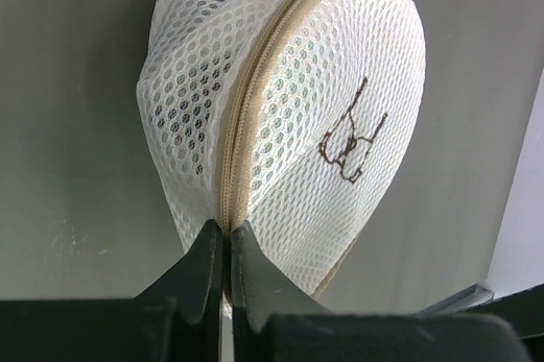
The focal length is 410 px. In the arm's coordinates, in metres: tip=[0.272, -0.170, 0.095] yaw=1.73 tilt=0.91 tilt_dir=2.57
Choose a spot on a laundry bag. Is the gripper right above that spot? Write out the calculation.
Laundry bag: at (280, 85)
Where the gripper would land: (123, 185)
Error right in the picture ≈ 0.010 m
Error up in the picture ≈ 0.051 m
Picture right, in the arm's axes = (cos(yaw), sin(yaw)) = (cos(1.73), sin(1.73)) = (-0.159, 0.987)
Picture up, in the arm's axes = (-sin(yaw), cos(yaw)) = (-0.987, -0.159)
Move = error right · picture right + error up · picture up = 0.010 · (-0.159, 0.987) + 0.051 · (-0.987, -0.159) = (-0.052, 0.002) m
Target = tip + move = (0.272, -0.170) + (-0.052, 0.002) = (0.220, -0.168) m
Distance to move = √((-0.052)² + 0.002²) = 0.052 m
Lined up (within 0.02 m)? 0.052 ≥ 0.02, so no
